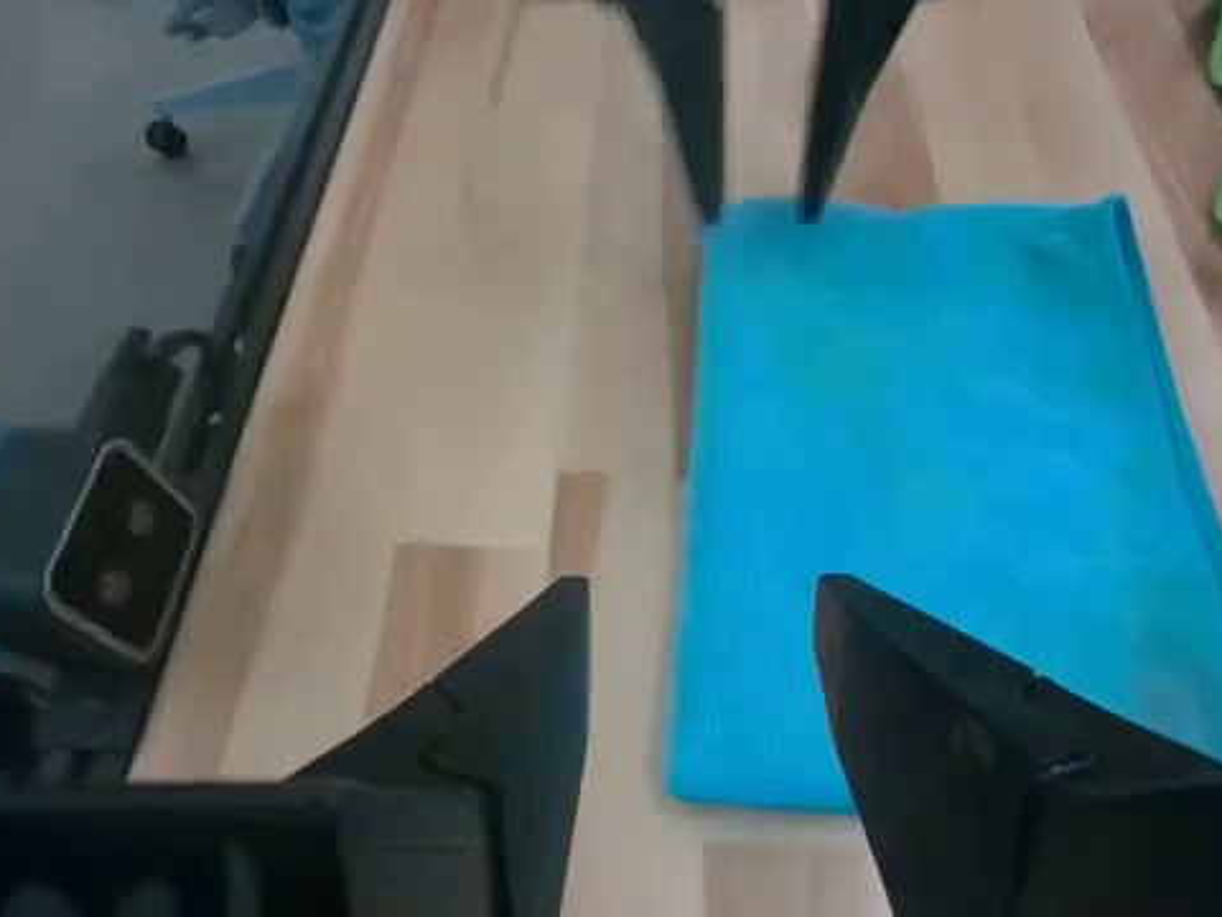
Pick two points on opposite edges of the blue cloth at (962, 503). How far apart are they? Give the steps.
Real span ≈ 15.1 cm
Edge pixels: (691, 506), (1211, 502)
Apparent span = √((1211 - 691)² + (506 - 502)²) = 520 px
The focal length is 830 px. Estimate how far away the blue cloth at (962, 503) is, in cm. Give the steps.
Distance from the camera = focal length · real span / apparent span = 830 · 15.1 / 520 = 24.1 cm
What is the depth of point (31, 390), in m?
1.101
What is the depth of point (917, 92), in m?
0.347
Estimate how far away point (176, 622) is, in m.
0.216
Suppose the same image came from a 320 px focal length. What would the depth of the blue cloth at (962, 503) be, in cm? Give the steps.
Distance from the camera = focal length · real span / apparent span = 320 · 15.1 / 520 = 9.3 cm
